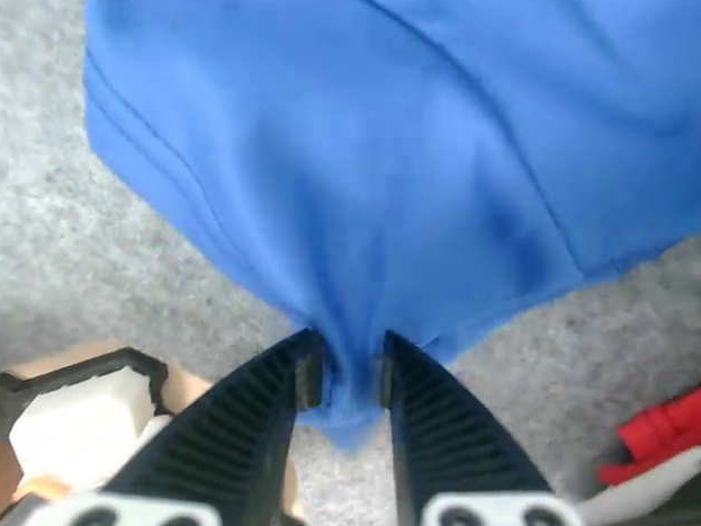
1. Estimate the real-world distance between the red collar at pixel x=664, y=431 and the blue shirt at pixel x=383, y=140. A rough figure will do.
It's about 5 inches.
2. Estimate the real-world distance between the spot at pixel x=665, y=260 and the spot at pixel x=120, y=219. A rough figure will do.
It's about 6 inches.
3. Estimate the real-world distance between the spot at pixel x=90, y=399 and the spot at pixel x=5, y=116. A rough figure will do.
It's about 4 inches.
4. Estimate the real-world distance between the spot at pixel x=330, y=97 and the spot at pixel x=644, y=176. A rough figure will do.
It's about 3 inches.
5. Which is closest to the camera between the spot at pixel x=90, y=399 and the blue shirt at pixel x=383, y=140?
Should be the blue shirt at pixel x=383, y=140.
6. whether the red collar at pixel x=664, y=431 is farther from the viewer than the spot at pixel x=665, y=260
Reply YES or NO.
YES
